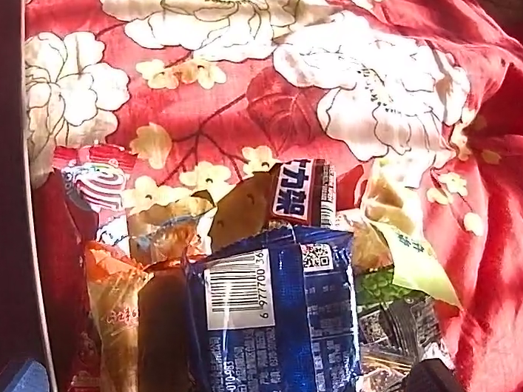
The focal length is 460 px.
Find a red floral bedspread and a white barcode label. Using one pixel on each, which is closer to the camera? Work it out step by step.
Red floral bedspread: at (243, 11), depth ≈ 27.9 cm
White barcode label: at (239, 295), depth ≈ 14.1 cm
Compare the depths: 14.1 < 27.9
Answer: white barcode label
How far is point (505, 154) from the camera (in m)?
0.310
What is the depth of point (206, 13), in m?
0.270
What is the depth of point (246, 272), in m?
0.142
